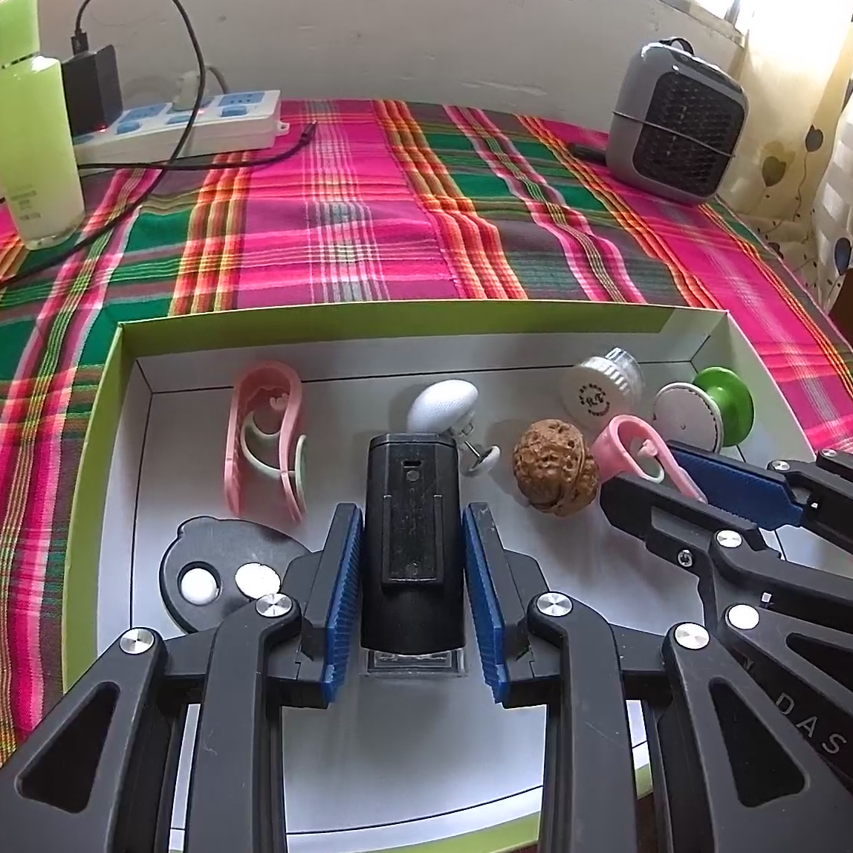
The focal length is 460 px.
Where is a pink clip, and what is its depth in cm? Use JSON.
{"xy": [272, 380], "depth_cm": 13.8}
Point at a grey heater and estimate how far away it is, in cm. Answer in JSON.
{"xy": [680, 112], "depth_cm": 26.1}
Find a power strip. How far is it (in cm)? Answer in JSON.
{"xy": [231, 122], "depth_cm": 25.4}
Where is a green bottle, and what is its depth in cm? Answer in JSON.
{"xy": [53, 203], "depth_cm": 18.0}
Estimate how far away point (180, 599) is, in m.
0.091
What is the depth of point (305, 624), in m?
0.075
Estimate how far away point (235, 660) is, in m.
0.063
